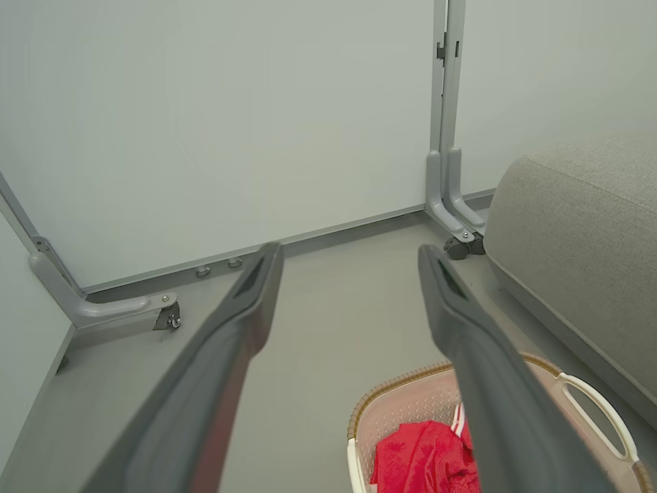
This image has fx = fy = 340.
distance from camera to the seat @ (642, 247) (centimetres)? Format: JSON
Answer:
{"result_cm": 39.1}
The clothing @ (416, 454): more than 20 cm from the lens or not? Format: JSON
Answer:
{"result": true}
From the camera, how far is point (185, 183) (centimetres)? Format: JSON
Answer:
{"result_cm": 76.6}
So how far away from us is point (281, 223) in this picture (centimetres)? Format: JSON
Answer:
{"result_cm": 88.7}
